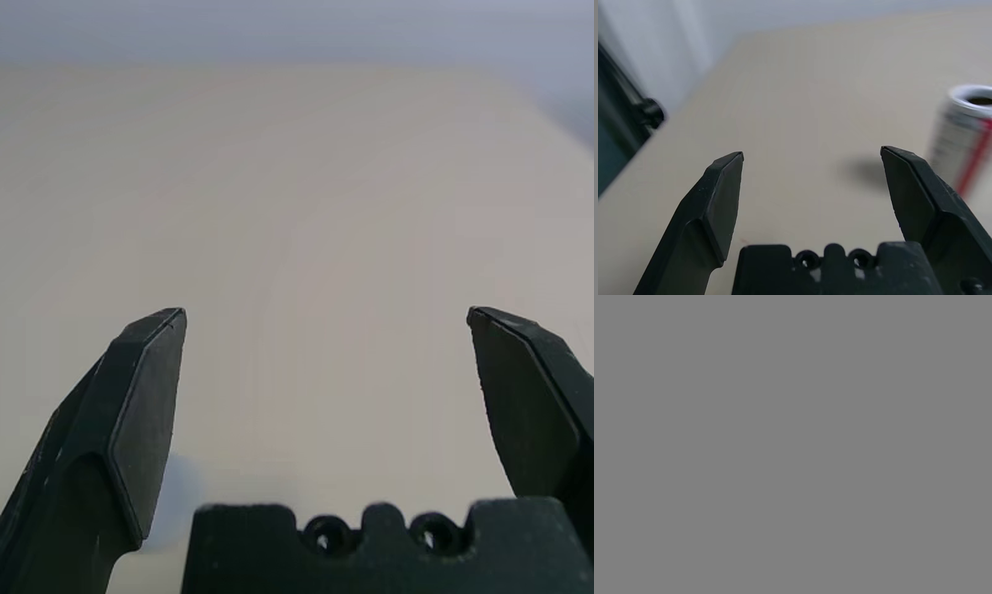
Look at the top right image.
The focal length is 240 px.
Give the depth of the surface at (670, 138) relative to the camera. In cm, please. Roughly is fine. 41 cm
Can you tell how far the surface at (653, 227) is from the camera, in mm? 267 mm
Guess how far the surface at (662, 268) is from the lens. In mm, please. 62 mm
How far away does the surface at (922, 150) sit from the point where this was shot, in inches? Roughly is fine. 13 in
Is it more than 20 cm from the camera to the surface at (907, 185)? no
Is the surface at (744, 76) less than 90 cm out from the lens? yes
